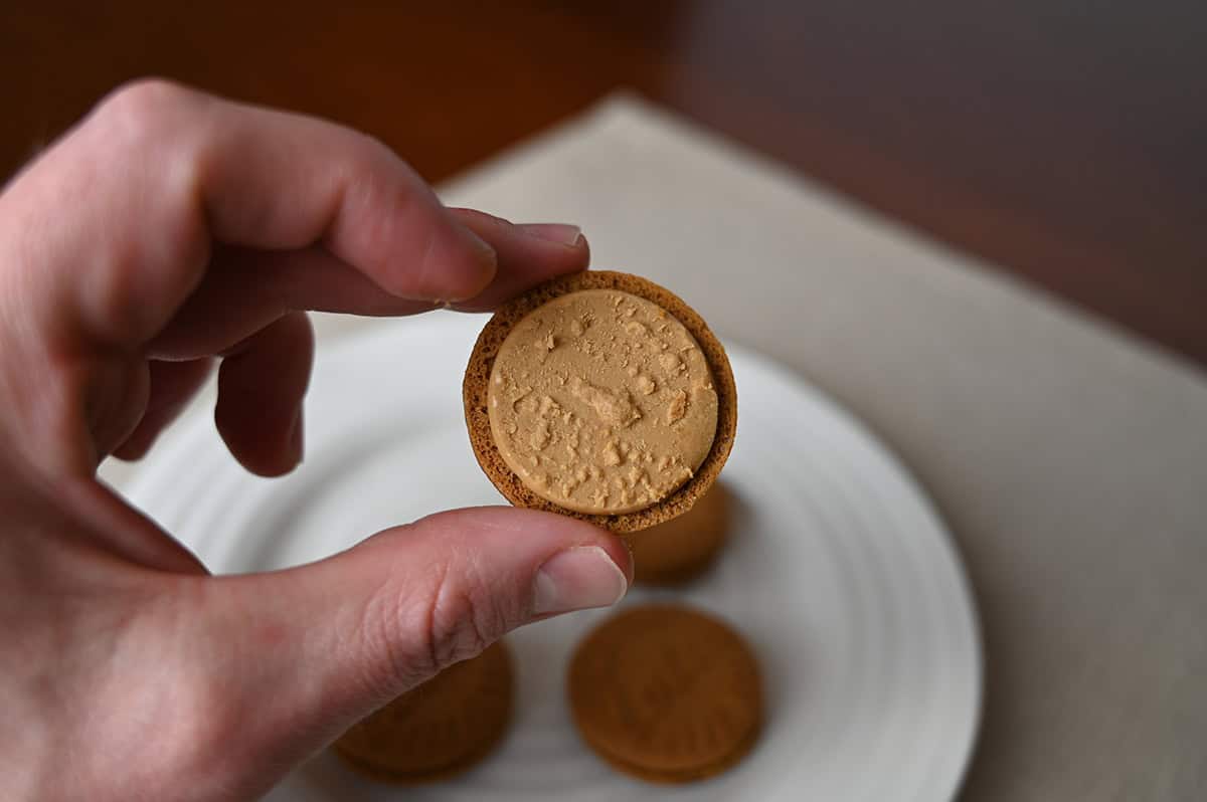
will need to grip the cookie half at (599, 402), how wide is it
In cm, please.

4.4 cm

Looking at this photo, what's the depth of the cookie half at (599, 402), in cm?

22.9 cm

